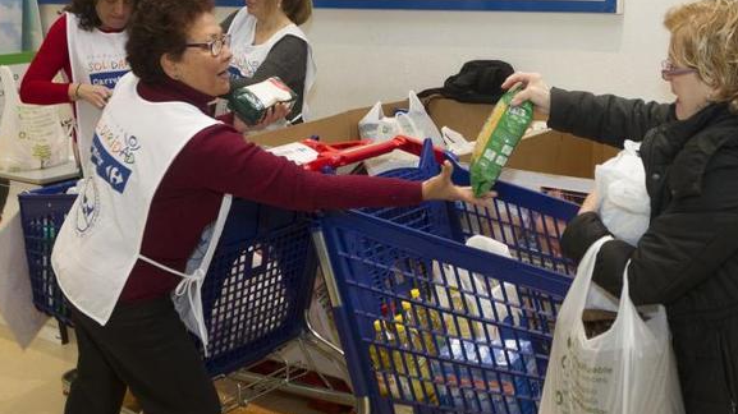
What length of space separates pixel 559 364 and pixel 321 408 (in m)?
1.62

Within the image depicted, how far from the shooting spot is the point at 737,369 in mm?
1732

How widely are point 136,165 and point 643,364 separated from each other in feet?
3.81

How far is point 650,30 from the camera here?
345 centimetres

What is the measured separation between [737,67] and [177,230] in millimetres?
1251

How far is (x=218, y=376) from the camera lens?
262 cm

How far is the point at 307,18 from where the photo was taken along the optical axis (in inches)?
142

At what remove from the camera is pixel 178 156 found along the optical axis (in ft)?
6.98

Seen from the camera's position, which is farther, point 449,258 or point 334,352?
point 334,352

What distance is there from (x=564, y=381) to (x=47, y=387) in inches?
96.7

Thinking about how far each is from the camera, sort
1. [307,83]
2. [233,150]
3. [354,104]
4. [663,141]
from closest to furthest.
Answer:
[663,141] < [233,150] < [307,83] < [354,104]

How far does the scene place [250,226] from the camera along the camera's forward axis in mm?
2390

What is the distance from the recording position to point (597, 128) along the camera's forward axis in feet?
7.33

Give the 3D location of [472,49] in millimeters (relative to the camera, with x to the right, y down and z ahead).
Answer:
(421, -642, 3938)

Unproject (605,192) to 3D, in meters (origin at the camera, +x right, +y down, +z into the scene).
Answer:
(0.47, -0.03, 1.89)

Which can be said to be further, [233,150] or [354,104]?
[354,104]

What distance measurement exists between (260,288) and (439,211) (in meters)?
0.51

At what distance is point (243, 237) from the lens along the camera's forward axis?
7.82 ft

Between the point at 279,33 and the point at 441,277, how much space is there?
156 centimetres

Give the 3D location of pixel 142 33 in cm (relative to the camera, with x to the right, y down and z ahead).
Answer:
(-51, -39, 225)

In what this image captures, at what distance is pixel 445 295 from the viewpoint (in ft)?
7.39

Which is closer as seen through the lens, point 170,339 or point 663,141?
point 663,141

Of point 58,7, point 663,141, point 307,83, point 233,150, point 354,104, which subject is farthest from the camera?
point 58,7
